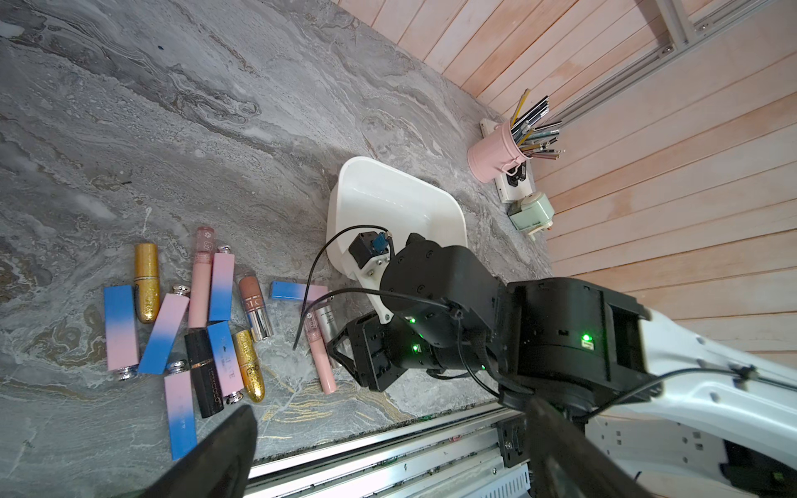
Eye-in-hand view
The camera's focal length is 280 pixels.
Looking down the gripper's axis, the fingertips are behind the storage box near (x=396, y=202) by 40.8 centimetres.
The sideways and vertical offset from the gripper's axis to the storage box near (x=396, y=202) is 0.9 centimetres right and 5.5 centimetres down.
